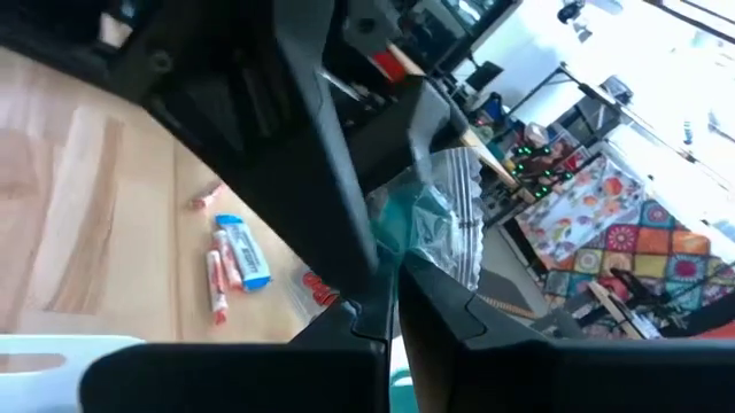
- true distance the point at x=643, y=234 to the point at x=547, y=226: 3 ft
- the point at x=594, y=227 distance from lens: 14 ft
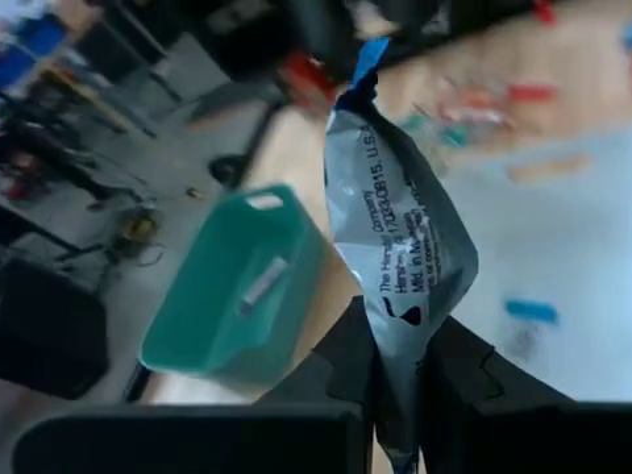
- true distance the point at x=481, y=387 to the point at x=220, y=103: 13 ft
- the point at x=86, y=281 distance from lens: 10 ft
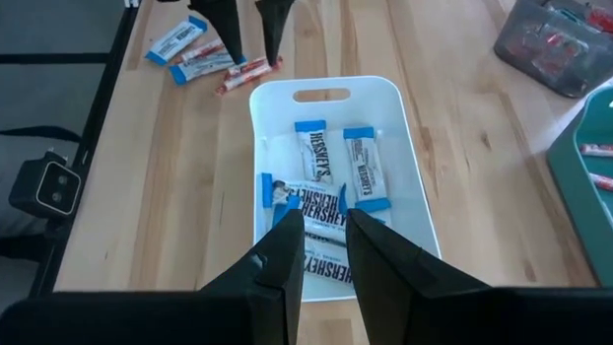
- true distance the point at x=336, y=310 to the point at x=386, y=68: 1 ft
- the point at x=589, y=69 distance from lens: 1 ft
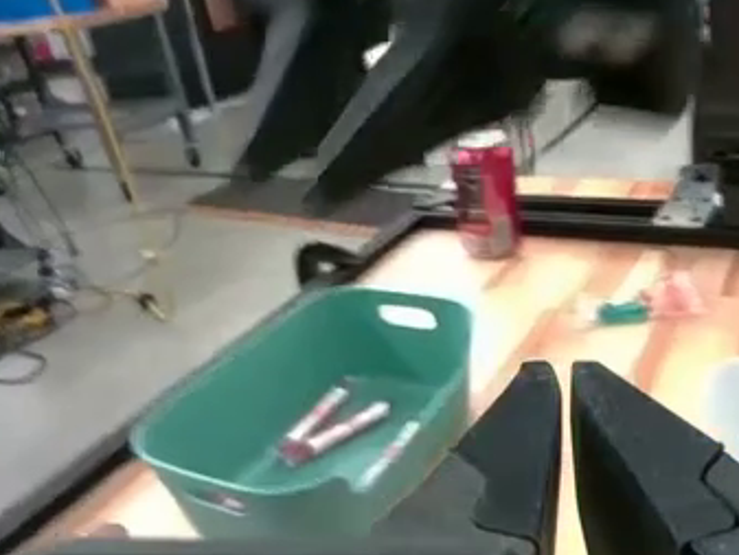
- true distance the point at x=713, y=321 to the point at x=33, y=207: 14 ft
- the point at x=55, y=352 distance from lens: 9 ft
